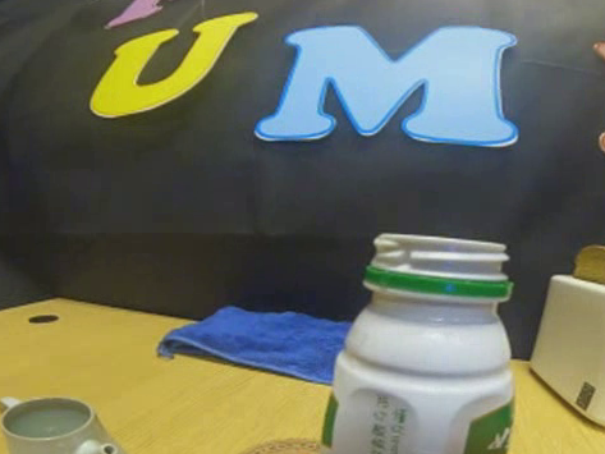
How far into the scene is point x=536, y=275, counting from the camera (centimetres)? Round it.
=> ~48cm.
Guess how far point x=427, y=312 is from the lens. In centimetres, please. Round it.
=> ~10cm.
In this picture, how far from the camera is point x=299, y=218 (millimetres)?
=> ~580mm.
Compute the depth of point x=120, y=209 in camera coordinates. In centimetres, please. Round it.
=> ~69cm.
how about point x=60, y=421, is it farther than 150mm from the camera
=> Yes.
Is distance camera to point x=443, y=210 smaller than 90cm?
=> Yes.
